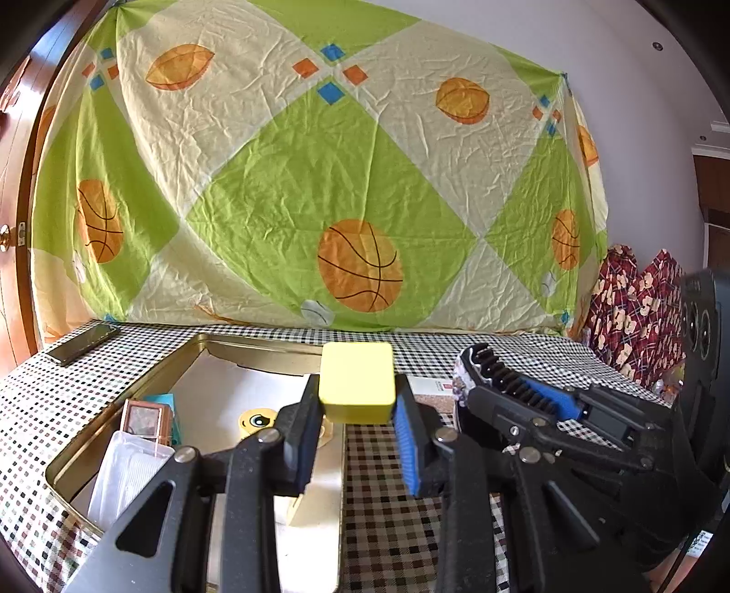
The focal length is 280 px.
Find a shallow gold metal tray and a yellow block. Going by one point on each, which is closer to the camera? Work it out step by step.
Shallow gold metal tray: pixel (244, 353), depth ≈ 32.9 cm
Yellow block: pixel (356, 373), depth ≈ 10.7 cm
Depths: 10.7 < 32.9
Closer to the camera: yellow block
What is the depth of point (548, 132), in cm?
46.6
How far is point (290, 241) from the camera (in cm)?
42.9
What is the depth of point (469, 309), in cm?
54.3
